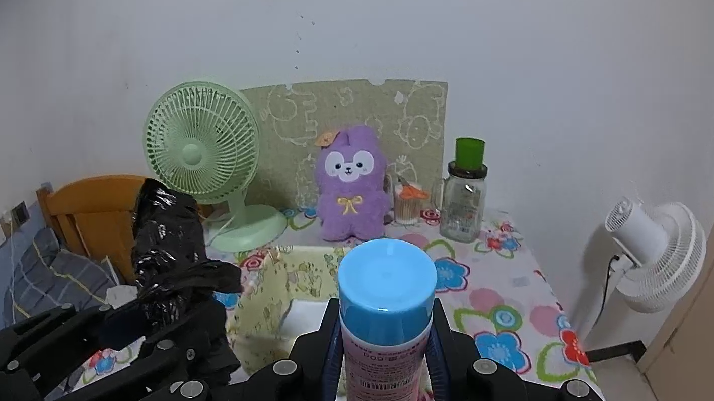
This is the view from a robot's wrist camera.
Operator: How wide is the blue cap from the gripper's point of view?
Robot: 2.5 cm
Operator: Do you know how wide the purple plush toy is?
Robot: 12.4 cm
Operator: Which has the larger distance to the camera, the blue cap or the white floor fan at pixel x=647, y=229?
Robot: The white floor fan
